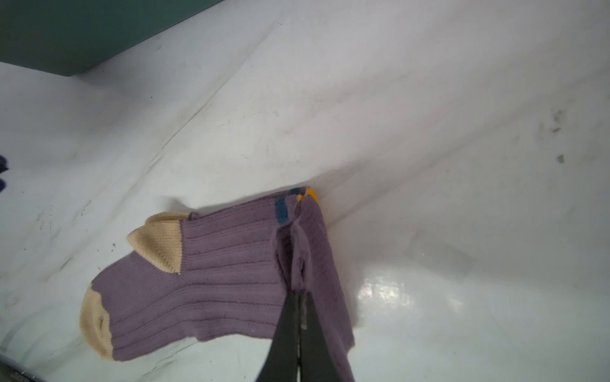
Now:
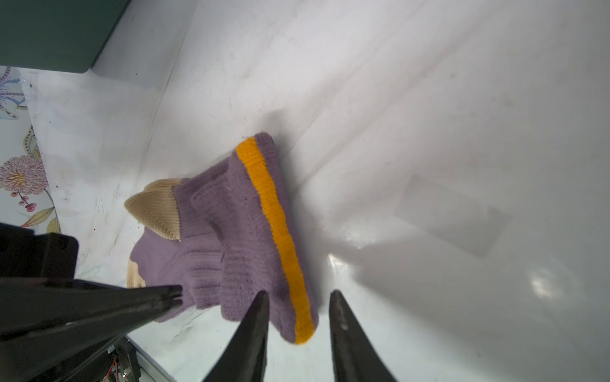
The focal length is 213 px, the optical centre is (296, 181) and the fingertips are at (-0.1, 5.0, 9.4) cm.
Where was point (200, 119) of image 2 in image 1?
[230, 156]
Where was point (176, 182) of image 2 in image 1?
[184, 215]
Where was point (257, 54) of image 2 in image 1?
[301, 119]
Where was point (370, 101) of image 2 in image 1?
[392, 174]
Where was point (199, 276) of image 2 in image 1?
[203, 308]
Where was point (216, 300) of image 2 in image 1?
[221, 332]
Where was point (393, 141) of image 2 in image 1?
[406, 204]
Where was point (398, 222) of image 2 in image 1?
[406, 259]
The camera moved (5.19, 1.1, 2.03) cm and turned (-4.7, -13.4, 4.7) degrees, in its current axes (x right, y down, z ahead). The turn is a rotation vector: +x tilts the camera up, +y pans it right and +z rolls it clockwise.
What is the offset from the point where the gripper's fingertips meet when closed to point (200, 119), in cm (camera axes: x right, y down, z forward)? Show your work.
Match in image 1: (230, 156)
Lens distortion: small
With the camera's turn undone = (230, 156) rotated by (4.7, 13.4, -4.7) degrees = (279, 143)
Shift in x = 279 - 200 = 79 px
Pixels from centre = 279 - 296 = -17 px
Depth = (focal length * move right - pixels from centre * move ahead) / shift = (213 * 5.19 - (-17) * 2.03) / 79 = (1105.47 - (-34.51)) / 79 = 1139.98 / 79 = 14.4 cm
Right of the camera ≈ -6.5 cm
Down from the camera ≈ -3.9 cm
From the fingertips = (right, down, depth) - fingertips = (-6.5, -3.9, 14.4) - (-0.1, 5.0, 9.4) = (-6.4, -8.9, 5.0) cm
Between the fingers? no
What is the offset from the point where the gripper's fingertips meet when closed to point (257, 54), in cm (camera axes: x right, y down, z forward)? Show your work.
Match in image 1: (301, 119)
Lens distortion: small
With the camera's turn undone = (301, 119) rotated by (4.7, 13.4, -4.7) degrees = (347, 95)
Shift in x = 347 - 257 = 90 px
Pixels from centre = 347 - 296 = 51 px
Depth = (focal length * move right - pixels from centre * move ahead) / shift = (213 * 5.19 - 51 * 2.03) / 90 = (1105.47 - 103.53) / 90 = 1001.94 / 90 = 11.1 cm
Right of the camera ≈ -2.1 cm
Down from the camera ≈ -6.1 cm
From the fingertips = (right, down, depth) - fingertips = (-2.1, -6.1, 11.1) - (-0.1, 5.0, 9.4) = (-2.0, -11.1, 1.7) cm
Between the fingers? no
